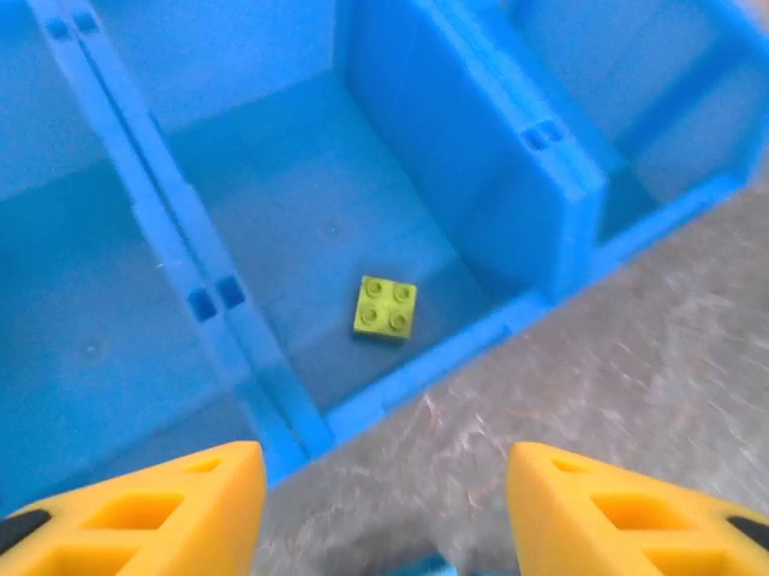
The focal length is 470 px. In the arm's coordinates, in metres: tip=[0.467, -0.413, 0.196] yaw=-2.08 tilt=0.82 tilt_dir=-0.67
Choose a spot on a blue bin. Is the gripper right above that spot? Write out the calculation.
Blue bin: pixel (484, 153)
Where the gripper would land: (334, 462)
Offset right in the image ≈ 0.064 m
Offset up in the image ≈ 0.143 m
Image right, in the arm's axes = (cos(yaw), sin(yaw)) = (cos(-2.08), sin(-2.08)) = (-0.487, -0.873)
Image up, in the arm's axes = (-sin(yaw), cos(yaw)) = (0.873, -0.487)
Move = offset right × image right + offset up × image up = 0.064 × (-0.487, -0.873) + 0.143 × (0.873, -0.487) = (0.094, -0.126) m
Target = tip + move = (0.467, -0.413) + (0.094, -0.126) = (0.561, -0.539) m
Length of the move = √(0.094² + (-0.126)²) = 0.157 m
Lined up (within 0.02 m)? 0.157 ≥ 0.02, so no
